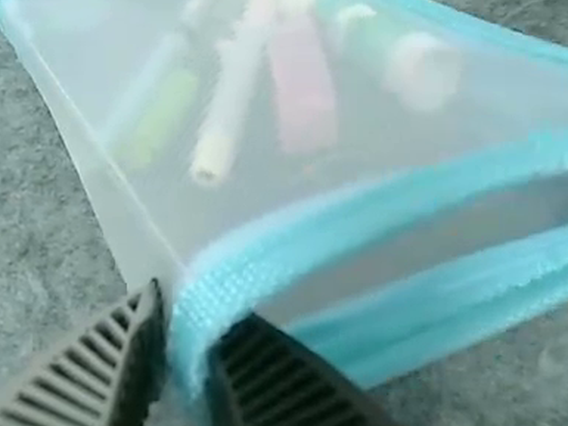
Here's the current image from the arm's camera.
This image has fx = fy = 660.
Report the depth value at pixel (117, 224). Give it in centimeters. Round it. 19 centimeters, roughly.
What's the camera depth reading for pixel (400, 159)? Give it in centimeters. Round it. Close to 20 centimeters.
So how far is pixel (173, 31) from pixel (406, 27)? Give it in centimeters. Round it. It comes to 8 centimeters.
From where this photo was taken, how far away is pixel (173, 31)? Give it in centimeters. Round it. Roughly 22 centimeters from the viewpoint.
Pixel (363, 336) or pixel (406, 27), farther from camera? It would be pixel (406, 27).
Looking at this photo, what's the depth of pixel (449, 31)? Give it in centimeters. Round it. About 22 centimeters from the camera.
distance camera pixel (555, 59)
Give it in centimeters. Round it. It's about 21 centimeters away.
